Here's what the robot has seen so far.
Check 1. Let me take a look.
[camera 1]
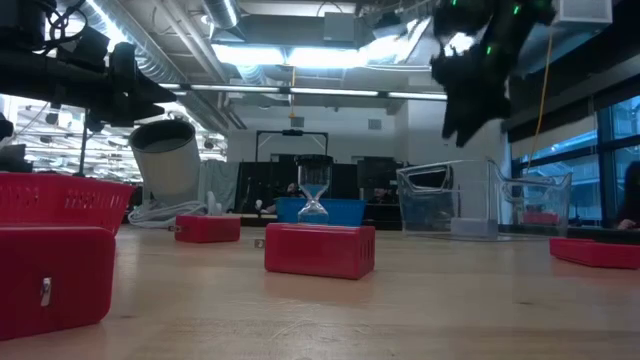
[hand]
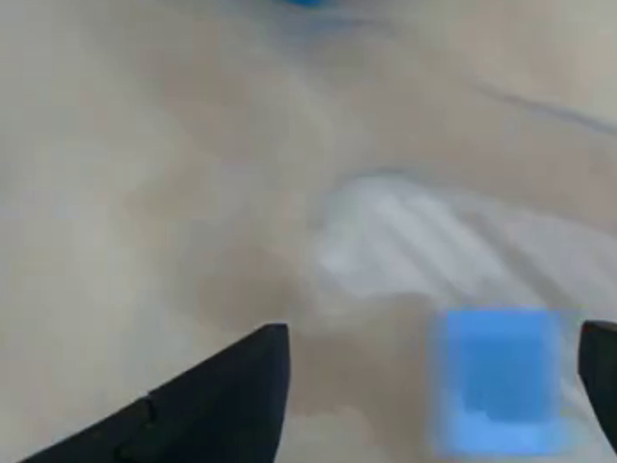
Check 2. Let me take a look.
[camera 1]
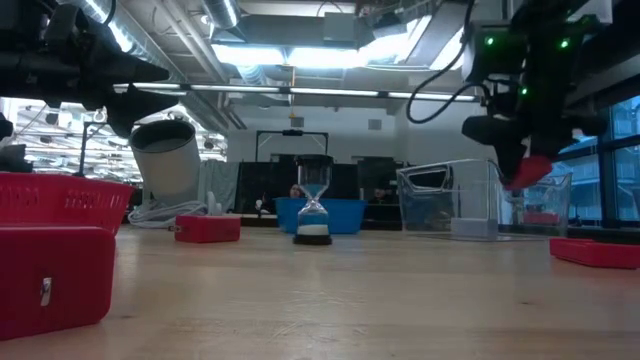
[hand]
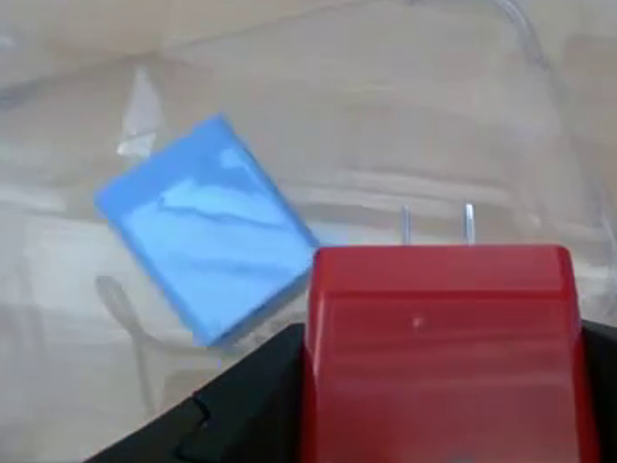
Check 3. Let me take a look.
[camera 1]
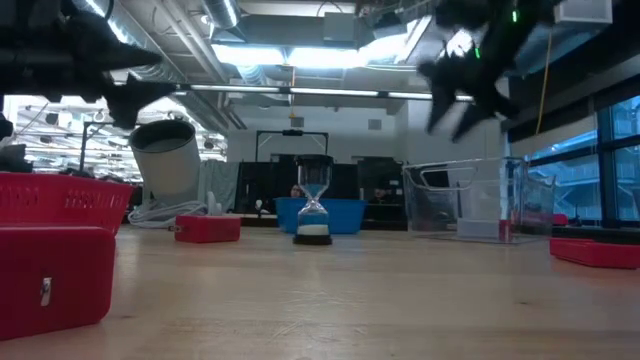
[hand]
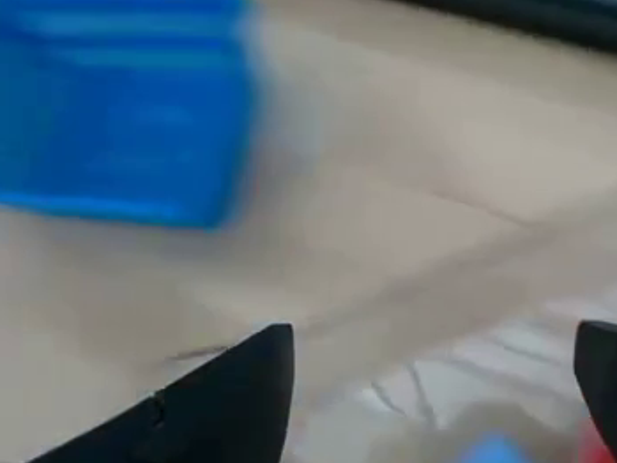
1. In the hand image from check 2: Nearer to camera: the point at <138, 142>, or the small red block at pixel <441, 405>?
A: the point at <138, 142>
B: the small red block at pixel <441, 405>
B
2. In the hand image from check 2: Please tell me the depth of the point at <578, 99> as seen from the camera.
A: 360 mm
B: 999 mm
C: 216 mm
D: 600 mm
C
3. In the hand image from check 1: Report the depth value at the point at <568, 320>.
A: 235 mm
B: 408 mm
A
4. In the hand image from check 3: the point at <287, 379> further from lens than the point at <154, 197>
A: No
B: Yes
A
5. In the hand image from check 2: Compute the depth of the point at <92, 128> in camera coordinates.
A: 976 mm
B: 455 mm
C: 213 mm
C
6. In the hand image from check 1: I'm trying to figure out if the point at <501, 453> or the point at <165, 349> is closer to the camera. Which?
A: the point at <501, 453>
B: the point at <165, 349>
A
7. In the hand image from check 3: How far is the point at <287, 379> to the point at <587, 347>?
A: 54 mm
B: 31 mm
A
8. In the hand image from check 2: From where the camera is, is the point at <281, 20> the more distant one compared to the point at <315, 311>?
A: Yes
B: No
A
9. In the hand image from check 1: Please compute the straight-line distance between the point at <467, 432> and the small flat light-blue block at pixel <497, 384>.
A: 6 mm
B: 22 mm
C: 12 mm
B
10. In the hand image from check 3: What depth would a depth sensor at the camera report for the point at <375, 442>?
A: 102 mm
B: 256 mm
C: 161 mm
B
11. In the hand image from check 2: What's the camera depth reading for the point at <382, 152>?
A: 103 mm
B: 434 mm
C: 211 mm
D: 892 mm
C
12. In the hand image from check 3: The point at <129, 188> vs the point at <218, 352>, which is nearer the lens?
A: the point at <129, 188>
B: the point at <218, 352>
B
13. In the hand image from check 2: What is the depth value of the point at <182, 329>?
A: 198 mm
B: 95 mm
A
